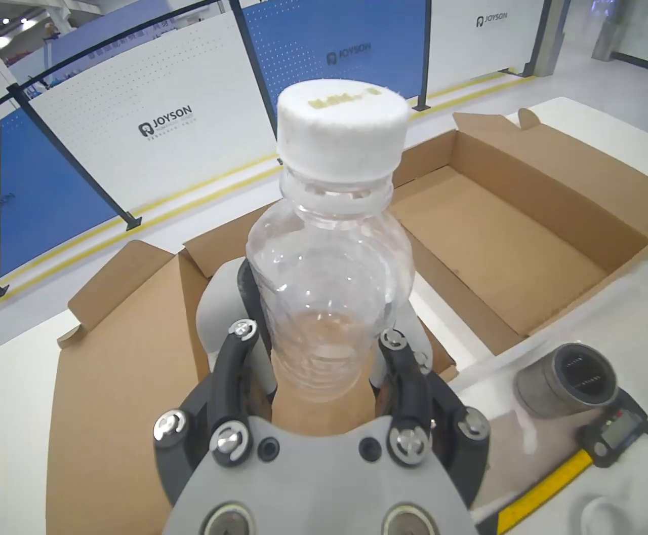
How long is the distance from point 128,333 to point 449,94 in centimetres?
314.5

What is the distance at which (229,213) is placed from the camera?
1895 mm

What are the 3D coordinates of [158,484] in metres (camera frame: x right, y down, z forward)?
(-0.146, 0.187, 0.204)

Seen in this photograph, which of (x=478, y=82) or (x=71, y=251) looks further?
(x=478, y=82)

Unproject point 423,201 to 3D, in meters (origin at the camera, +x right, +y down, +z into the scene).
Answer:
(0.178, -0.129, 0.408)

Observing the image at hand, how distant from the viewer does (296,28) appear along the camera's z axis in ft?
5.207

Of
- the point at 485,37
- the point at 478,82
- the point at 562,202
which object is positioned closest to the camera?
the point at 562,202

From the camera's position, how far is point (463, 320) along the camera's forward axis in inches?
11.21

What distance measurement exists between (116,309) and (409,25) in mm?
2688

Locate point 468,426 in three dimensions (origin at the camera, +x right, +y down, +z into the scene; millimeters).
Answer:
(44, 44, 69)

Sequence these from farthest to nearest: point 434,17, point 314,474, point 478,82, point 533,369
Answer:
1. point 478,82
2. point 434,17
3. point 533,369
4. point 314,474

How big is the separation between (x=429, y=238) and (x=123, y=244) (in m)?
2.436

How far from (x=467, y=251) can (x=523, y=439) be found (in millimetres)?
229

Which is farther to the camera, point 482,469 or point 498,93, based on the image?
point 498,93

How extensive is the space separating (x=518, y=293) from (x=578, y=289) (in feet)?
0.246

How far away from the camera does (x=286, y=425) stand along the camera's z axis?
0.838 ft

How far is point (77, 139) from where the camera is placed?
5.094ft

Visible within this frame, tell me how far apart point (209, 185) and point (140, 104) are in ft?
2.401

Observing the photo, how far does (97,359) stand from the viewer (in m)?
0.326

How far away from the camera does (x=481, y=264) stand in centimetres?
32.1

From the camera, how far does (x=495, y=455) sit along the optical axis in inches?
8.21

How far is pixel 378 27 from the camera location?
172.6 centimetres

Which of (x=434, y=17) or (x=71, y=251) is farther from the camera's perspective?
(x=71, y=251)
